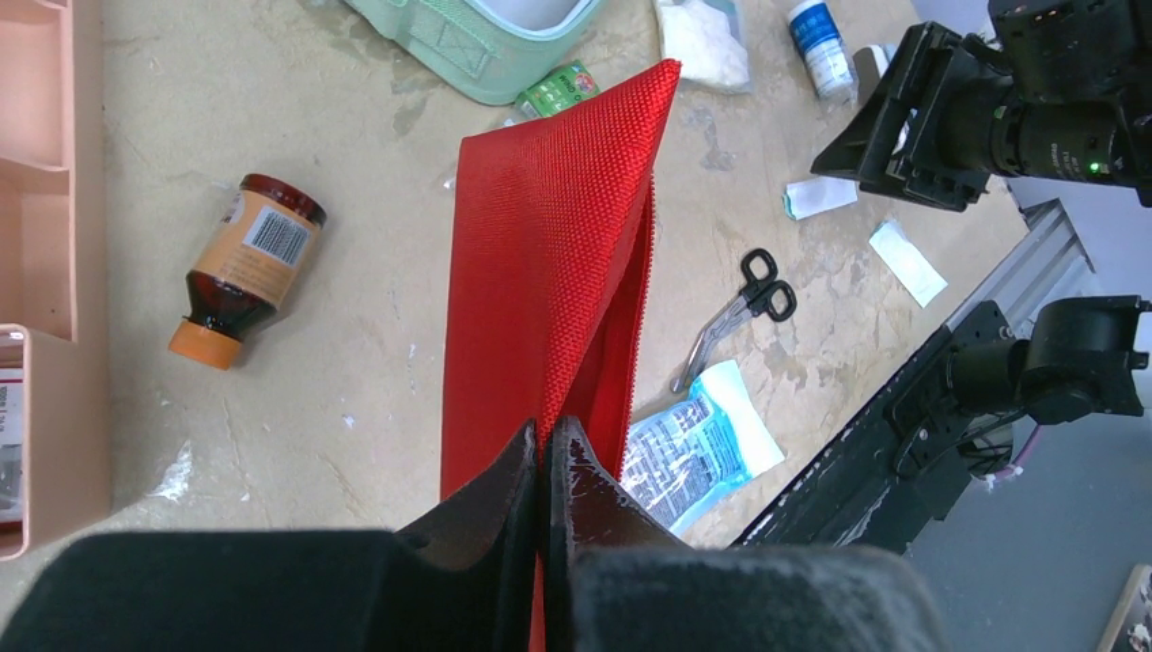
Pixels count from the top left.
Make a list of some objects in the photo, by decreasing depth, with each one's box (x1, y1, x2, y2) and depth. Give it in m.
1. small white packet: [869, 220, 947, 308]; 0.546 m
2. black-handled scissors: [671, 249, 797, 393]; 0.477 m
3. blue white plastic packet: [621, 361, 784, 535]; 0.398 m
4. light green case: [345, 0, 602, 105]; 0.350 m
5. brown bottle: [168, 174, 326, 369]; 0.289 m
6. pink plastic tray: [0, 0, 110, 560]; 0.278 m

